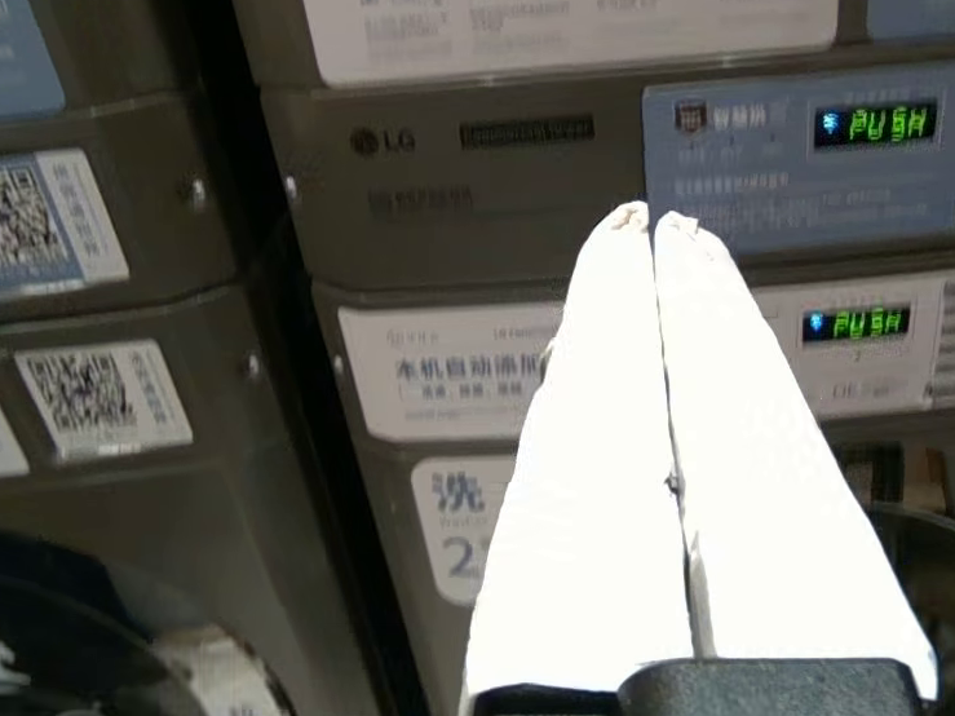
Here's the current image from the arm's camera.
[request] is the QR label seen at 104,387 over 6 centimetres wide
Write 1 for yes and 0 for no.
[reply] 1
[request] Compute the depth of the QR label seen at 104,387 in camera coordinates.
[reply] 57.9 centimetres
